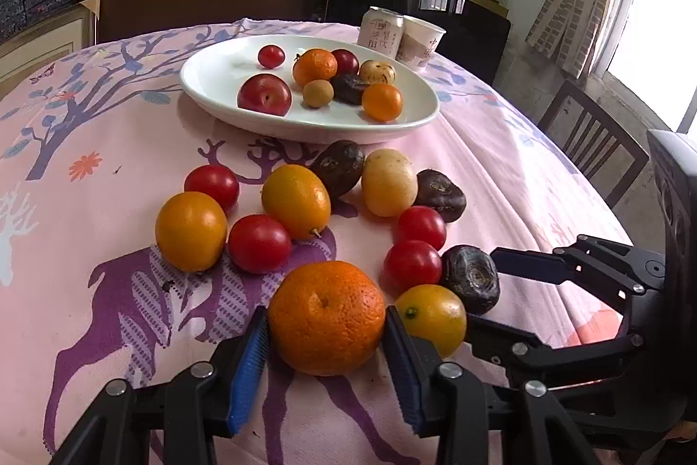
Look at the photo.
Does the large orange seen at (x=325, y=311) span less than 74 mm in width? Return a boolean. True
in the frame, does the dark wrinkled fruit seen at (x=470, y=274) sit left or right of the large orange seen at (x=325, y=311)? right
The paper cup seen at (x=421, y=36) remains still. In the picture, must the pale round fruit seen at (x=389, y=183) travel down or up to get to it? up
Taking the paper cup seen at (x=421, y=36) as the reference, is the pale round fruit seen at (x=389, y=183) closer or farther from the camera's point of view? closer
